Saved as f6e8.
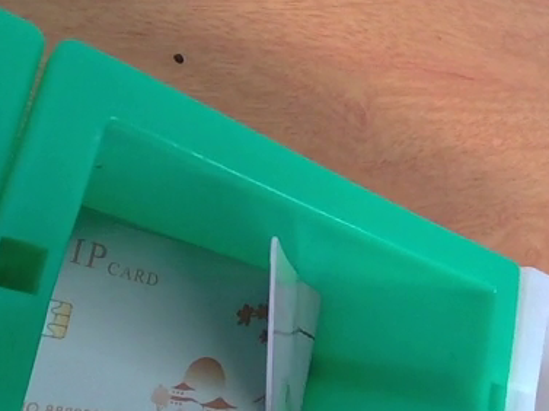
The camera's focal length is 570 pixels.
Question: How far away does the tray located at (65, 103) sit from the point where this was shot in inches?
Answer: About 3.4 inches.

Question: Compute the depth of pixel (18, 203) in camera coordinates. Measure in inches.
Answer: Estimated at 3.1 inches.

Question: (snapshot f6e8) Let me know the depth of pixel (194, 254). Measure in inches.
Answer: 6.1 inches.

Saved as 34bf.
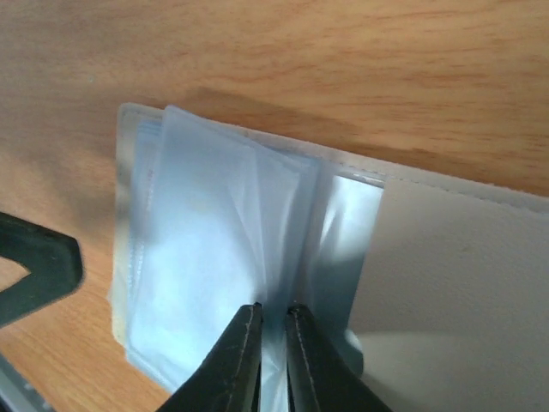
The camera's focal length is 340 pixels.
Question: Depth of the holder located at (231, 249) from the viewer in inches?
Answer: Approximately 3.9 inches.

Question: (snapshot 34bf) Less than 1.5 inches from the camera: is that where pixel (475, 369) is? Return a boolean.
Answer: false

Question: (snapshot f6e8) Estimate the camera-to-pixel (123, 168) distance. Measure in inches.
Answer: 4.3 inches.

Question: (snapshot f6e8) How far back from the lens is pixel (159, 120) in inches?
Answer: 3.7 inches from the camera.

